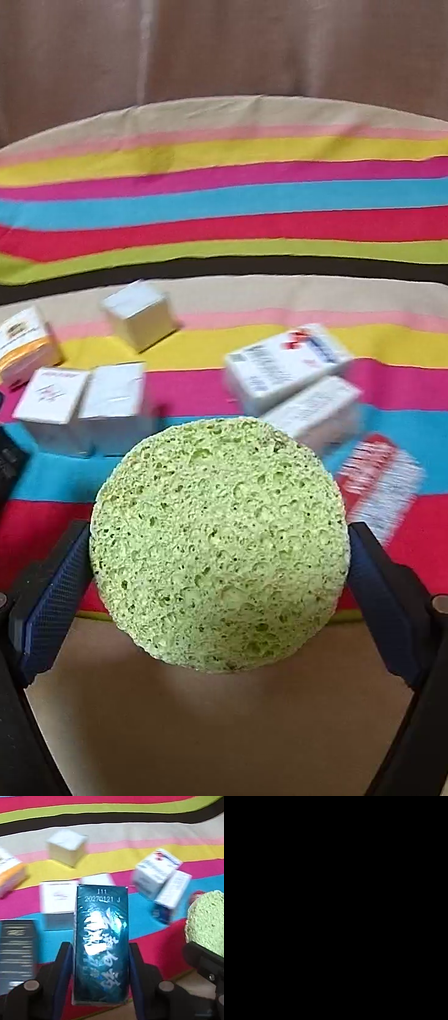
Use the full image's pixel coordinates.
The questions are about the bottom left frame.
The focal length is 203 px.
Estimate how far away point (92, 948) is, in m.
0.103
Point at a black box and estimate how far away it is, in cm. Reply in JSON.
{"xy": [17, 953], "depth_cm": 16.6}
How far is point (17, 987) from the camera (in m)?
0.073
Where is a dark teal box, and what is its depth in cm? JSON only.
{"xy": [101, 943], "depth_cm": 10.5}
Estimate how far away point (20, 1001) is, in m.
0.065
